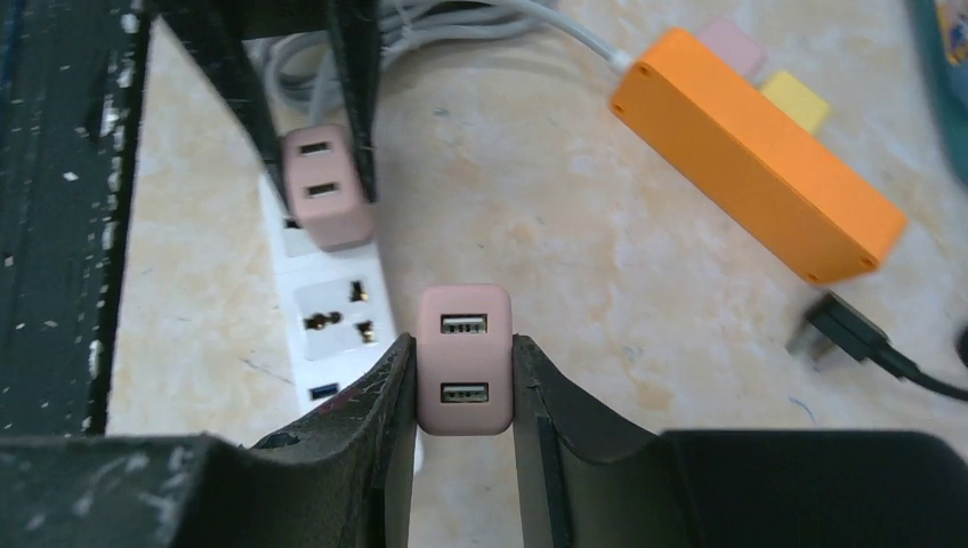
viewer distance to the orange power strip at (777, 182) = 24.1 centimeters
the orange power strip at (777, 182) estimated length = 15.4 centimeters
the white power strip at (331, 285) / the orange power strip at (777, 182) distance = 22.1 centimeters
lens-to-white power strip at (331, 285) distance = 22.6 centimeters
